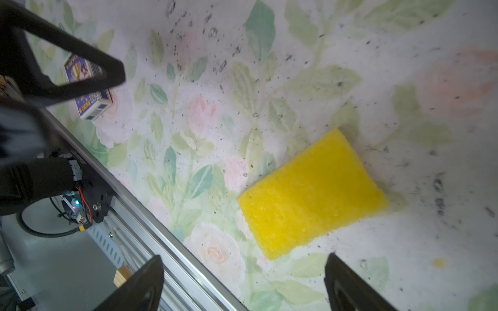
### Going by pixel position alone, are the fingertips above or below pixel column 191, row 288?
Above.

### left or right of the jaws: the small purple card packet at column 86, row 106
Left.

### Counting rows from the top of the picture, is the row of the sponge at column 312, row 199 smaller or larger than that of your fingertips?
Smaller.

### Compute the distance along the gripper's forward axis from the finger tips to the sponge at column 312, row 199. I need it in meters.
0.063 meters.

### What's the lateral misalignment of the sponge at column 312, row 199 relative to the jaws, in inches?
Right: 2.5 inches.

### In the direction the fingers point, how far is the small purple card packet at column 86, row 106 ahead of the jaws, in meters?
0.215 meters.

